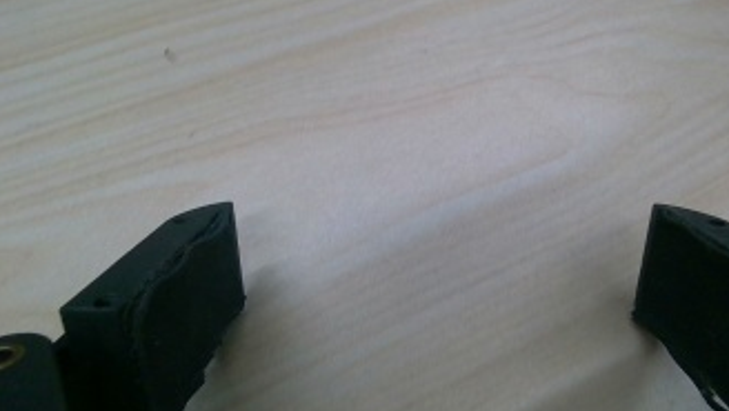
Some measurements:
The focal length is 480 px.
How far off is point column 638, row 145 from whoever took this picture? around 4.5 in
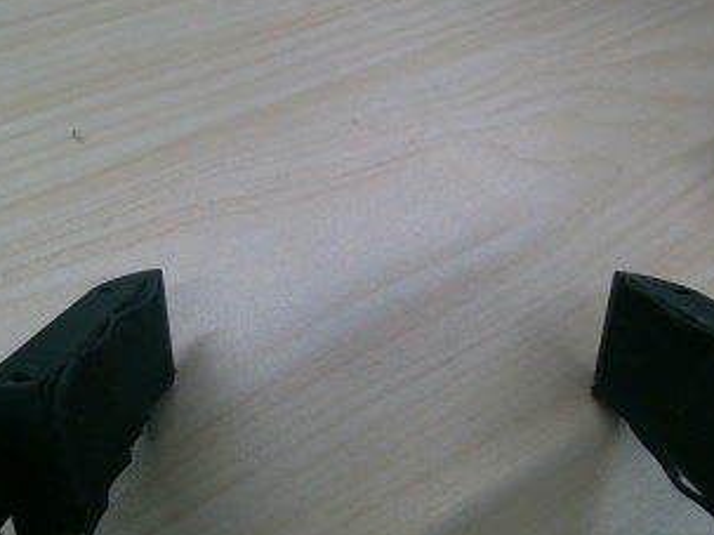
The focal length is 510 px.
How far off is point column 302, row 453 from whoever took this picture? around 3.7 in
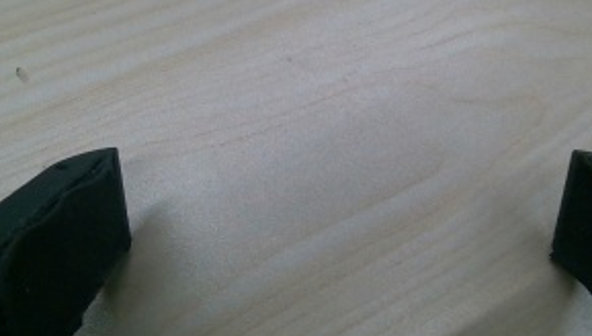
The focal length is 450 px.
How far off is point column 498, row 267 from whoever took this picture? around 3.7 in
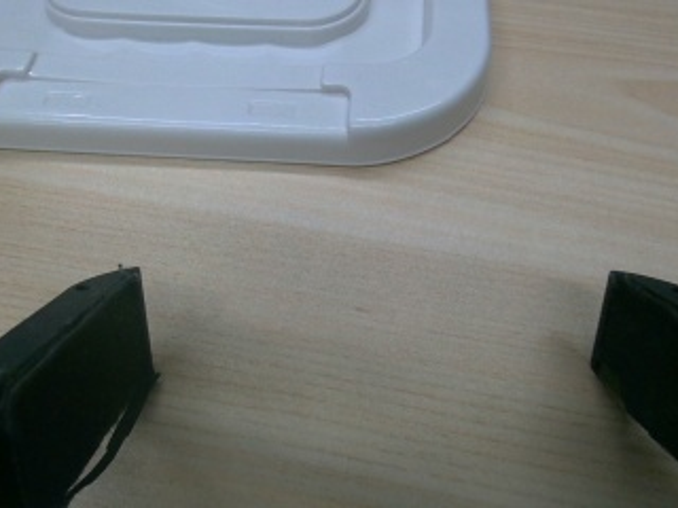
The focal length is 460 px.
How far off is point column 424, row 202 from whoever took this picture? around 4.6 in
